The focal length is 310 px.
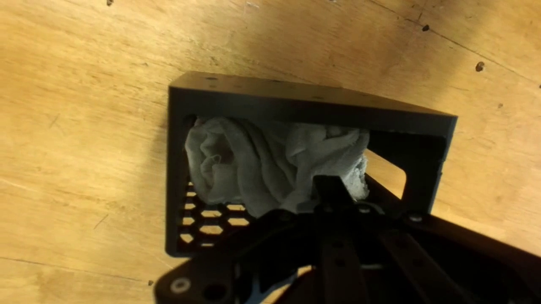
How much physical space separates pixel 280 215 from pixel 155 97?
17.4 cm

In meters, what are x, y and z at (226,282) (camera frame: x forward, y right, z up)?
(0.088, -0.013, -0.037)

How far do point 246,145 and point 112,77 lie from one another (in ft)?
0.414

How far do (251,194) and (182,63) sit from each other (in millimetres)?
124

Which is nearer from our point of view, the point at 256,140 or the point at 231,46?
the point at 256,140

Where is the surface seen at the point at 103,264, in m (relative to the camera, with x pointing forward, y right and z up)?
(0.282, -0.152, -0.100)

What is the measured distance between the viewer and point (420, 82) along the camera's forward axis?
28.5cm

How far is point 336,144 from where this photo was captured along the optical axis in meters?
0.181

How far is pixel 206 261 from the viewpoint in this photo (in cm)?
9.5

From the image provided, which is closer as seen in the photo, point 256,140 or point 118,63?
point 256,140

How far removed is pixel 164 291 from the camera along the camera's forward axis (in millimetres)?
83

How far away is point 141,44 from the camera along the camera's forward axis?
0.234 meters

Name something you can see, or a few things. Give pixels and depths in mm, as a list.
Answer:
- box [295, 105]: 135 mm
- crumpled off-white cloth [261, 164]: 196 mm

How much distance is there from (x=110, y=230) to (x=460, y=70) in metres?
0.349

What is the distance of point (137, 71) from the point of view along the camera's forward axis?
0.785 ft

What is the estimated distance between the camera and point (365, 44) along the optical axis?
0.265m

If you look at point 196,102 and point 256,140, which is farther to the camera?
point 256,140

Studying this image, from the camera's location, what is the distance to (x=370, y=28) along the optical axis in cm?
26.2
